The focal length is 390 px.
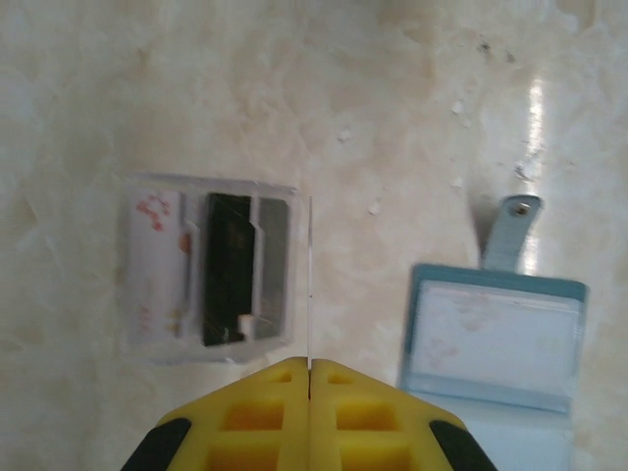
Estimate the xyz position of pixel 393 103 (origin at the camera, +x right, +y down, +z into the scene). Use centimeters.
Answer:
(5.6, -8.7, 24.9)

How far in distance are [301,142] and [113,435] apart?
0.25m

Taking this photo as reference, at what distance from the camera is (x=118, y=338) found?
0.899 ft

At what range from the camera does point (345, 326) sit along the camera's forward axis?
0.26 m

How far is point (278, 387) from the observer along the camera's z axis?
7.5cm

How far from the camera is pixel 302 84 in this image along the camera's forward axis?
0.26m

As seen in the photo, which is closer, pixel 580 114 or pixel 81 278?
pixel 580 114

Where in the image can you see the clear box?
[142, 348]

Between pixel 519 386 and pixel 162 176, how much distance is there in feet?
0.88

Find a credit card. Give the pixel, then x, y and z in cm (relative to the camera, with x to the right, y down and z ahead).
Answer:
(310, 285), at (0.2, 3.1, 25.7)

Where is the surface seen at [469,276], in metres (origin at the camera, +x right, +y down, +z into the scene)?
(0.101, 0.023, 0.241)

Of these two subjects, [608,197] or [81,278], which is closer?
[608,197]

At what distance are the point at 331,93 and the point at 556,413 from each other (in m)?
0.24

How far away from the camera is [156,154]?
0.27 metres

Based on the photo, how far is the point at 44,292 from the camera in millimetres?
280

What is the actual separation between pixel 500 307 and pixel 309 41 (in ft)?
0.69

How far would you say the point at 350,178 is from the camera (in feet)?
0.83

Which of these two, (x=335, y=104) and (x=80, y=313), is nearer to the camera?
(x=335, y=104)

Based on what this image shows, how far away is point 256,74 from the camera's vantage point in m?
0.26
